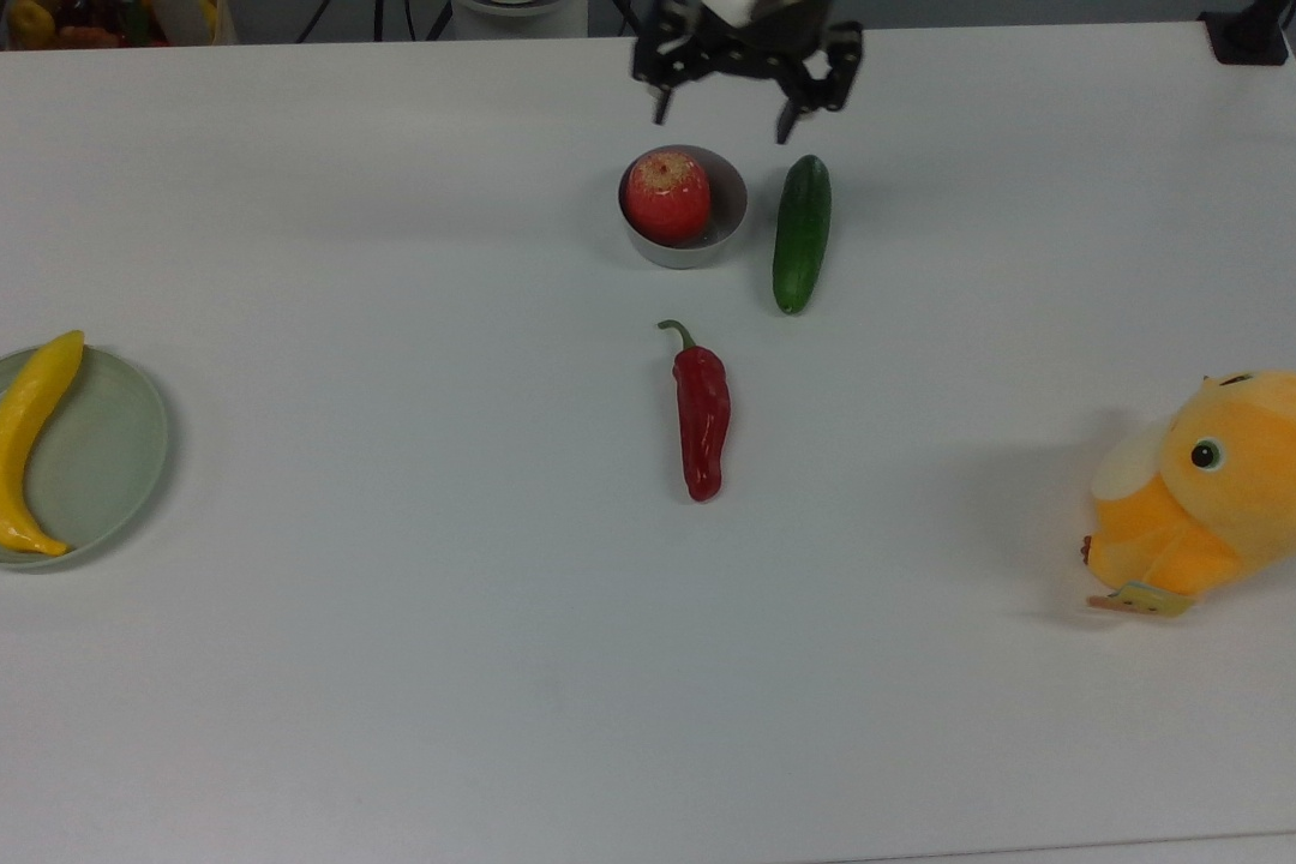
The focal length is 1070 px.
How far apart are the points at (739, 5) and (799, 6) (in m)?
0.073
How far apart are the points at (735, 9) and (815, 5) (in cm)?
8.2
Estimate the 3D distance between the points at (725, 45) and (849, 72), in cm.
8.7
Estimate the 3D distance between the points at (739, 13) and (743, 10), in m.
0.003
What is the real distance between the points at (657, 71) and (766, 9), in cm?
11.1
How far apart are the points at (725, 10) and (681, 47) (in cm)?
14.7
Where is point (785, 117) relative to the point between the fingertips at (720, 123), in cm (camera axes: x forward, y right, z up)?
-1.4, 4.5, 0.0
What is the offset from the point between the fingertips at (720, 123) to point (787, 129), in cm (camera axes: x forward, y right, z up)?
-1.5, 4.7, -0.9
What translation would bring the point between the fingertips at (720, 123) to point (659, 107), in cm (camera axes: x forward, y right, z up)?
-2.2, -4.6, 0.5
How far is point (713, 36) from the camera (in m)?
0.697
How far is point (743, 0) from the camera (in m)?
0.580
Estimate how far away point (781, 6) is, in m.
0.637
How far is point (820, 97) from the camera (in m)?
0.749
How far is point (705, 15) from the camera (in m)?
0.687
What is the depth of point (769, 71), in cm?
71.0
